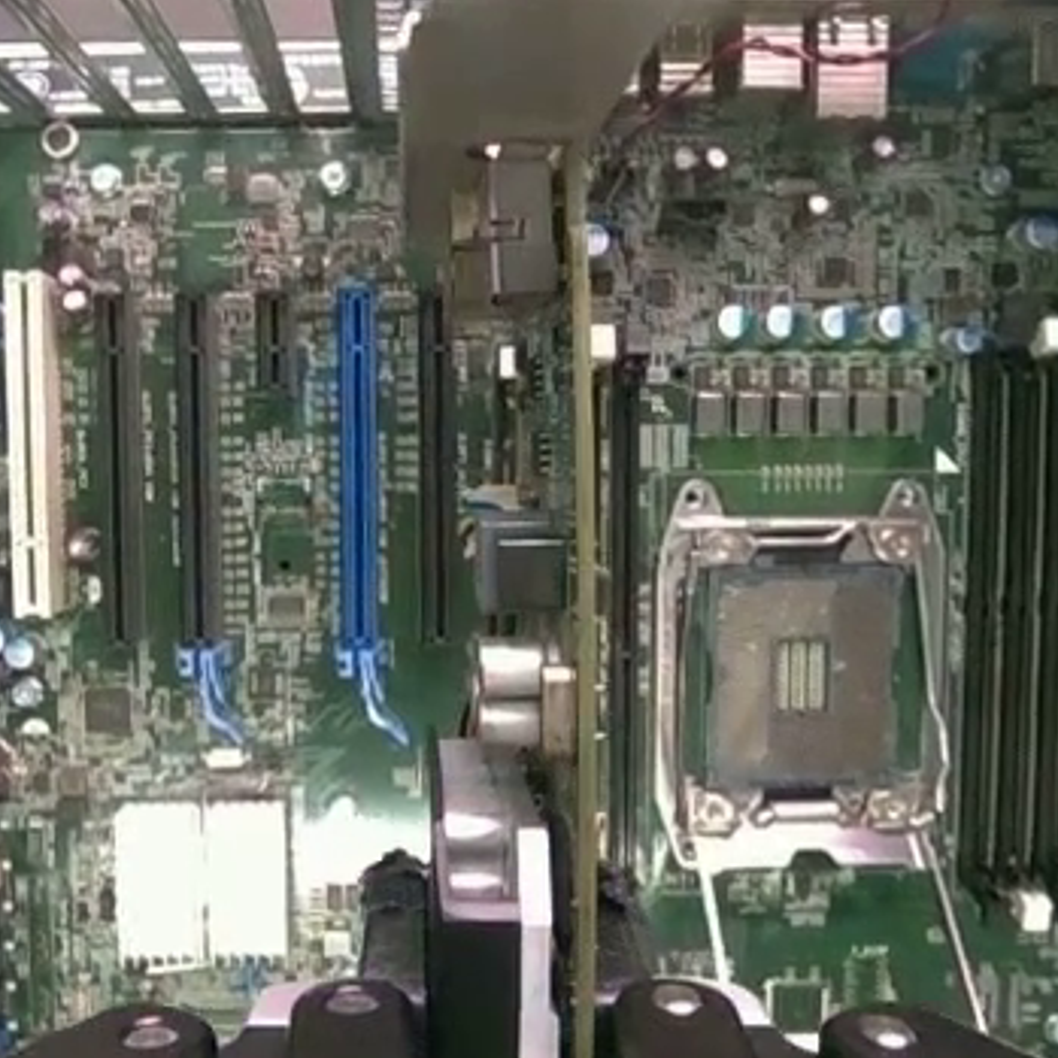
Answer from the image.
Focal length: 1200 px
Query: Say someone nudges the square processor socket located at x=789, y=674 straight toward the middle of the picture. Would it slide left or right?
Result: Left.
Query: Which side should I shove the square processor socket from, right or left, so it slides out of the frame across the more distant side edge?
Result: Right.
